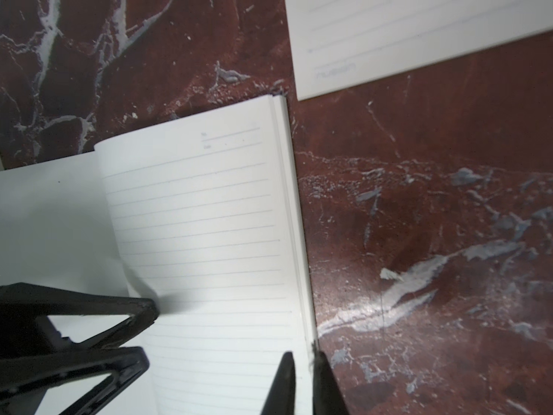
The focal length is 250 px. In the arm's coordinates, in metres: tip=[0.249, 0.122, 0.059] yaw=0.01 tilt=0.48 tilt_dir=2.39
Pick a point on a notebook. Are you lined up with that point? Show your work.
Notebook: pixel (182, 197)
Spot straight below the gripper: (335, 305)
Error right in the image ≈ -0.101 m
Error up in the image ≈ 0.055 m
Image right, in the arm's axes = (cos(yaw), sin(yaw)) = (cos(0.01), sin(0.01)) = (1.000, 0.010)
Image up, in the arm's axes = (-sin(yaw), cos(yaw)) = (-0.010, 1.000)
Move = error right × image right + error up × image up = -0.101 × (1.000, 0.010) + 0.055 × (-0.010, 1.000) = (-0.102, 0.054) m
New position = tip + move = (0.249, 0.122) + (-0.102, 0.054) = (0.147, 0.176) m
Distance to move = √((-0.102)² + 0.054²) = 0.115 m
Lined up (within 0.02 m)? 0.115 ≥ 0.02, so no
